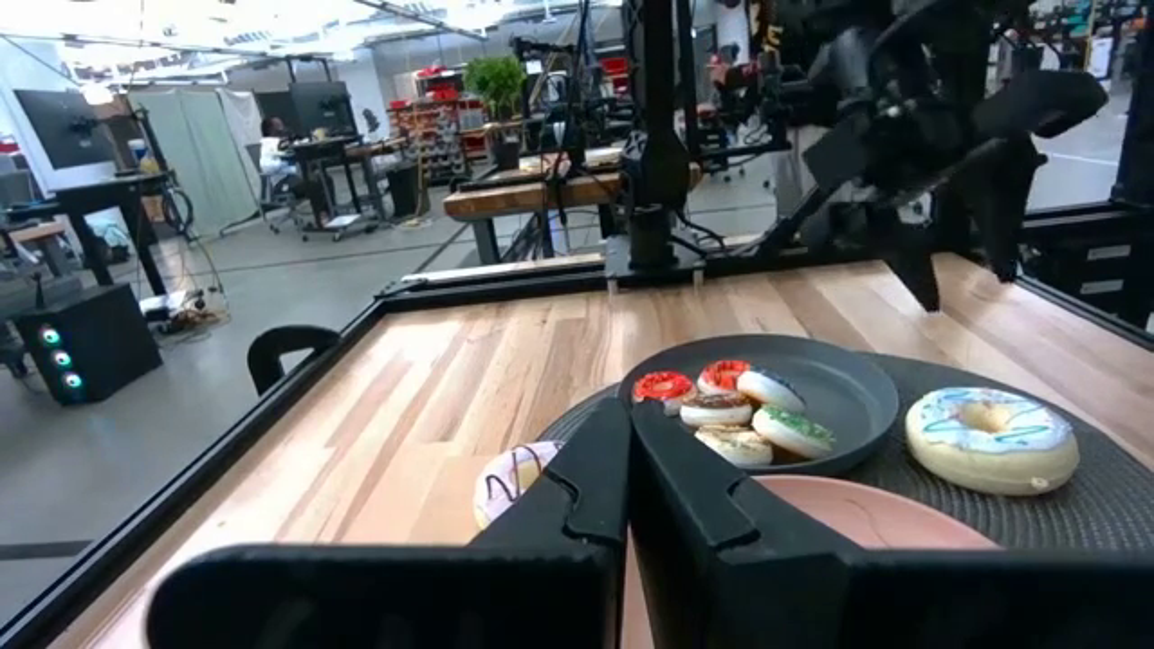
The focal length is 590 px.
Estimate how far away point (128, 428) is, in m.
2.588
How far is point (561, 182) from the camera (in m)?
1.625
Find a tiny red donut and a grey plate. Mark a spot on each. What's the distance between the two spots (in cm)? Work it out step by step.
Tiny red donut: at (659, 386), depth: about 45.6 cm
Grey plate: at (848, 390), depth: about 44.5 cm
Gap in the image plane: about 14.4 cm
Depth gap = 45.6 - 44.5 = 1.1 cm
Straight-line distance = sqrt(gap in the image plane^2 + depth gap^2) = sqrt(14.4^2 + 1.1^2) = 14.4 cm
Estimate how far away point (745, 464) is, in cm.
34.9
